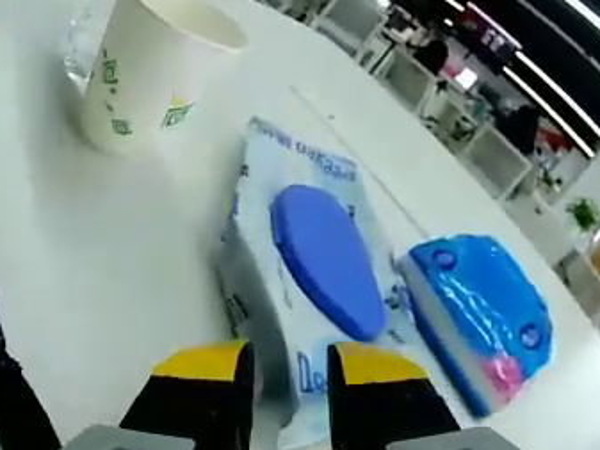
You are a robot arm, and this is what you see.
I want to know how far the spot at pixel <95, 24> is from the spot at pixel <57, 440>. (Unit: feet) Answer: 0.7
Distance of the spot at pixel <593, 226> from the lens? (Unit: feet) Answer: 8.5
Tell me the distance from the viewpoint to the spot at pixel <581, 118>. (Unit: feet) Answer: 12.7
